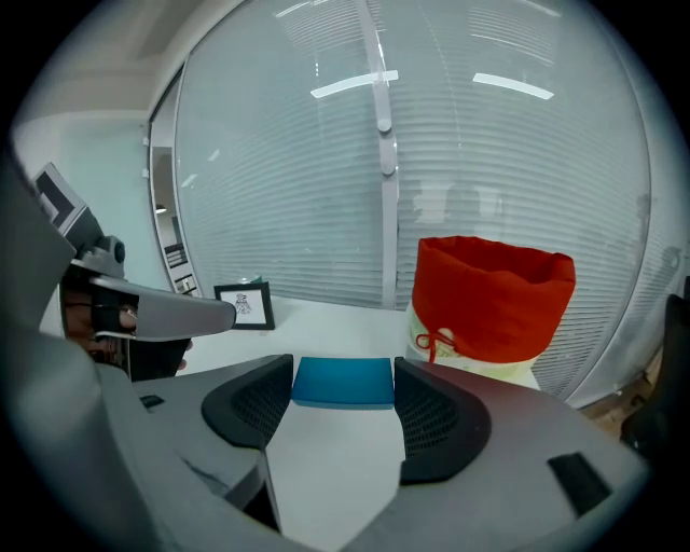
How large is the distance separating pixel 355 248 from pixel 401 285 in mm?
154

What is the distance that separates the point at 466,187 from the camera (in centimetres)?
28.1

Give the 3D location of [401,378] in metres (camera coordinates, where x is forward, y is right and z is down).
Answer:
(0.077, 0.031, 0.057)

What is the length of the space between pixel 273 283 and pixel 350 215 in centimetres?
36.8

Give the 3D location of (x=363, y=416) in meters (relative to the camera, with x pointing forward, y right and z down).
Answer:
(0.170, 0.025, 0.186)

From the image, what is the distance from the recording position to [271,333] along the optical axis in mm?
335

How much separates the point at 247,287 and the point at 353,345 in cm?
26.0

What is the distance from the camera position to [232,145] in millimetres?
418

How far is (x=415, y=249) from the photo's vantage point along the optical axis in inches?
14.47

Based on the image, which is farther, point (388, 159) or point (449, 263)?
point (388, 159)

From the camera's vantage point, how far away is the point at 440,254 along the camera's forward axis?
0.130 meters

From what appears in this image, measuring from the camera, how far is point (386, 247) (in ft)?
1.220

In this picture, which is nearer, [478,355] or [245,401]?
[245,401]

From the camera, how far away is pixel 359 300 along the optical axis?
0.467 m

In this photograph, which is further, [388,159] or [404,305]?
[404,305]

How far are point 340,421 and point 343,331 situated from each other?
180 mm

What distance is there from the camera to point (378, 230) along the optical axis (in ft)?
1.256
